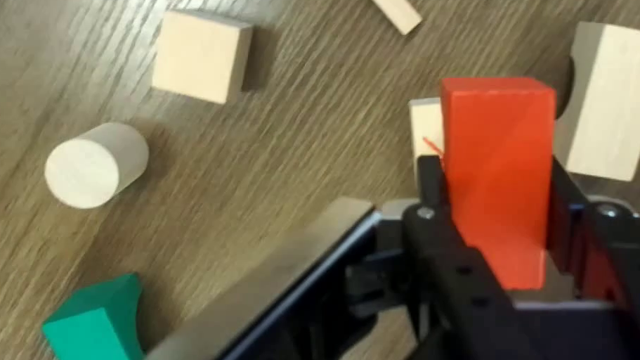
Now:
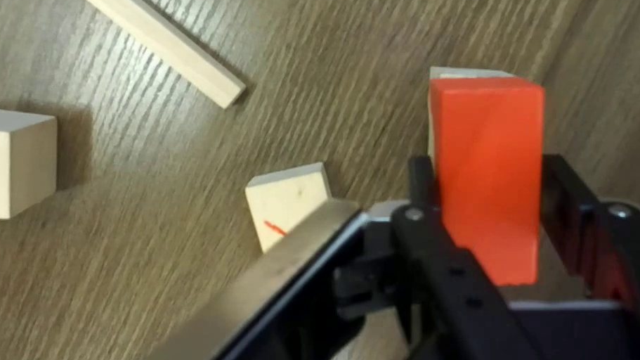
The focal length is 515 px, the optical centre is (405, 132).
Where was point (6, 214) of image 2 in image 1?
[222, 98]
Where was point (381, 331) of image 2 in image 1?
hidden
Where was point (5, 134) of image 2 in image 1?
[235, 30]
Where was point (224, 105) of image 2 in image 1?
[404, 32]
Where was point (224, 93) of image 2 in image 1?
[405, 22]
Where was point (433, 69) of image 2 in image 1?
[580, 24]
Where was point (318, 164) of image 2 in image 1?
hidden
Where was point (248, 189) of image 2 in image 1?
[412, 107]
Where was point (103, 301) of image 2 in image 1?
[262, 194]
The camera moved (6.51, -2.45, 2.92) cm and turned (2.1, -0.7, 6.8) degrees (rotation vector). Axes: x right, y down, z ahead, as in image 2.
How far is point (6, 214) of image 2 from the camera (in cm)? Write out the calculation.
Match in image 1: (222, 98)
Lens distortion: small
Without the rotation = (222, 98) rotated by (-2.1, 0.7, -6.8) degrees = (228, 138)
Shift in x = 228 - 6 = 222 px
Pixels from centre = 228 - 405 = -177 px
Depth = (focal length * move right - pixels from centre * move ahead) / shift = (515 * 6.51 - (-177) * 2.92) / 222 = (3352.65 - (-516.84)) / 222 = 3869.49 / 222 = 17.4 cm
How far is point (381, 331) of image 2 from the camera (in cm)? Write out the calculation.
Match in image 1: hidden, so can't triangulate
Depth by eye ~ 22.7 cm
